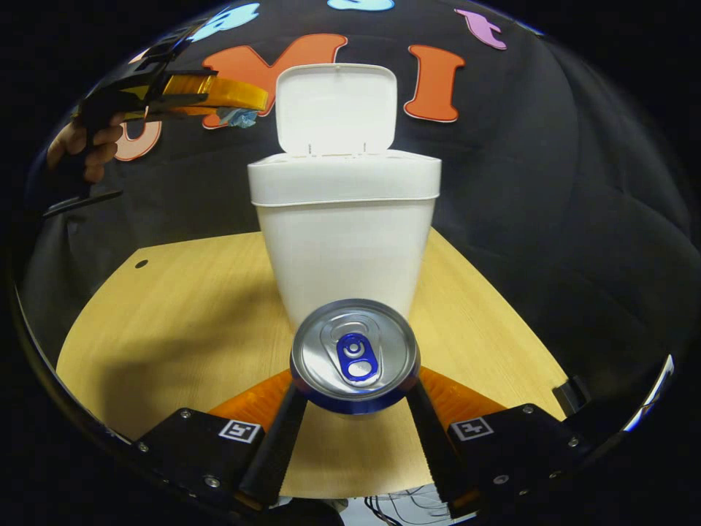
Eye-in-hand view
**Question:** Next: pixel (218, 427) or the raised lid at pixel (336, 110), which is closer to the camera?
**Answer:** Pixel (218, 427) is in front.

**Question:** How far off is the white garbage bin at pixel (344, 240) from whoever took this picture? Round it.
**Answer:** 22 centimetres from the camera.

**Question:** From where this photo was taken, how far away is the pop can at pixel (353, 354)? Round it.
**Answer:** It's 10 centimetres away.

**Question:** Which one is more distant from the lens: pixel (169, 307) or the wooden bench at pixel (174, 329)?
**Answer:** My answer is pixel (169, 307).

